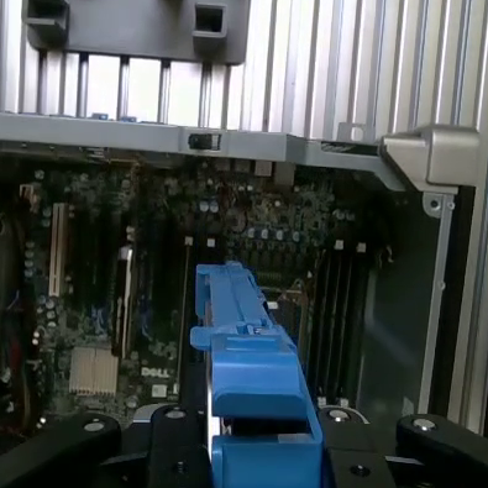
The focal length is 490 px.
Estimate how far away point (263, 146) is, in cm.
30.0
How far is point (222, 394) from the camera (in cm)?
10.4
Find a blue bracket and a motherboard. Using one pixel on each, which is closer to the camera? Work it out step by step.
Blue bracket: pixel (267, 473), depth ≈ 9.7 cm
Motherboard: pixel (92, 257), depth ≈ 46.2 cm
Comparison: 9.7 < 46.2
Closer to the camera: blue bracket
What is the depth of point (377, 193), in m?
0.447
